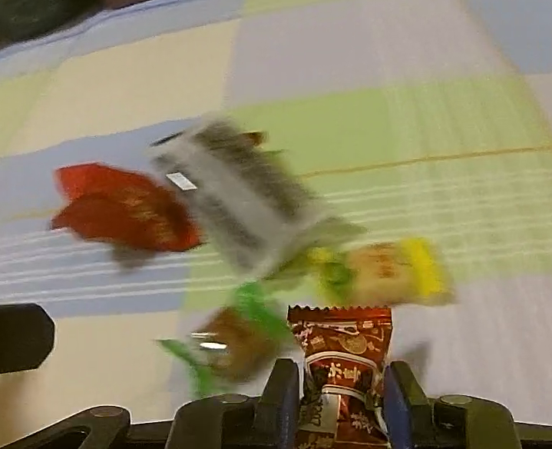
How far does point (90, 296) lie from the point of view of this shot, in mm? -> 252 mm
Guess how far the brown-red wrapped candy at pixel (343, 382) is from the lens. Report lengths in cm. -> 13.7 cm
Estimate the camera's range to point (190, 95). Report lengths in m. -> 0.365 m
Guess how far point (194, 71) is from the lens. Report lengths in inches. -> 15.4 in
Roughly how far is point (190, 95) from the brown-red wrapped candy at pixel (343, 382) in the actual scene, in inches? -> 10.6 in
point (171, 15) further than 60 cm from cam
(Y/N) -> N
